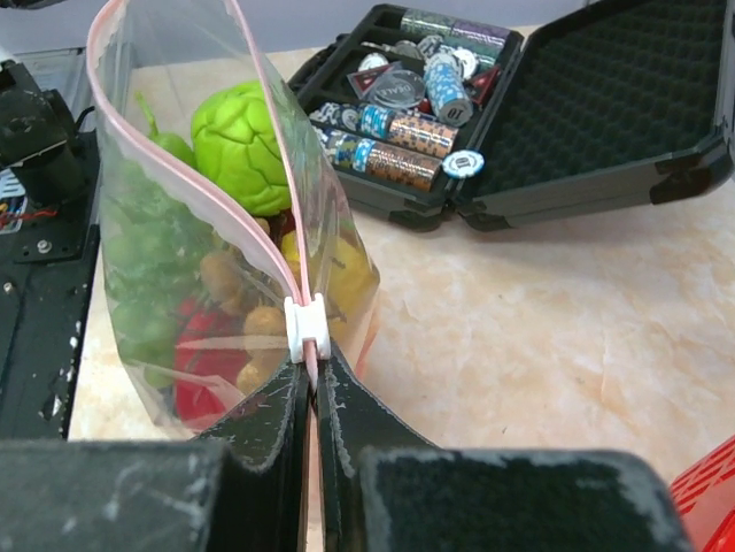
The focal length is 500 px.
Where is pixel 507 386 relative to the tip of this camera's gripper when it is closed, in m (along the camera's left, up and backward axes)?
(-0.134, -0.073, -0.286)

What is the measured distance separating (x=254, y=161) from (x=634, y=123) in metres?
0.363

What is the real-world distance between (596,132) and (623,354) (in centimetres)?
19.9

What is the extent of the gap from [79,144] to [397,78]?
0.387 meters

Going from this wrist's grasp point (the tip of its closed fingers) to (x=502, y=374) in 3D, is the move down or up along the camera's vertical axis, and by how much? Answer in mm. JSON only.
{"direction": "down", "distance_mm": 64}

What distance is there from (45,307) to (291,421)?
480 millimetres

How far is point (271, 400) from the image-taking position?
0.094 metres

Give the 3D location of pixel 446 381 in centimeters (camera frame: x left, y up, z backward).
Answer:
(-6.7, -9.1, -43.6)

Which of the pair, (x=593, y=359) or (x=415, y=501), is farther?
(x=593, y=359)

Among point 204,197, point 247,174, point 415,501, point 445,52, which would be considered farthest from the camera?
point 445,52

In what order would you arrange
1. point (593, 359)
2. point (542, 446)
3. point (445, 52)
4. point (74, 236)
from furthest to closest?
point (445, 52)
point (74, 236)
point (593, 359)
point (542, 446)

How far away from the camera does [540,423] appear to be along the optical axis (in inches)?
16.42

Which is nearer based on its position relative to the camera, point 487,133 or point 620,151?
point 620,151

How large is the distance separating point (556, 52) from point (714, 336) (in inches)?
14.19

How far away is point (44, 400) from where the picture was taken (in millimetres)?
409

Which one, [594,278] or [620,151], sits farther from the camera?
[594,278]

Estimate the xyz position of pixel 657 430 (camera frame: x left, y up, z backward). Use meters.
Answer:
(-0.234, -0.125, -0.418)

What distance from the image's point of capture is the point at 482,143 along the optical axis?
52.6cm

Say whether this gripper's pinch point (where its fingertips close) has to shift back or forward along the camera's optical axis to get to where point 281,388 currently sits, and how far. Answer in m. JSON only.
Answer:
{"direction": "back", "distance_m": 0.047}

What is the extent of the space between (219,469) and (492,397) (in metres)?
0.420

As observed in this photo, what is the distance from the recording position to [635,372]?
447 millimetres

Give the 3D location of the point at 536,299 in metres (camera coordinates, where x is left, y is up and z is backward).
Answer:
(-0.160, -0.022, -0.486)

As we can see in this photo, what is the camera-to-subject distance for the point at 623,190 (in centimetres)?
38.6

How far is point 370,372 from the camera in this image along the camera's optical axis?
1.435ft

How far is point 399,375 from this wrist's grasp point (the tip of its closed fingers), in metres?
0.299

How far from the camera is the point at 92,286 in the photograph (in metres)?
0.479

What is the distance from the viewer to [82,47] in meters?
0.714
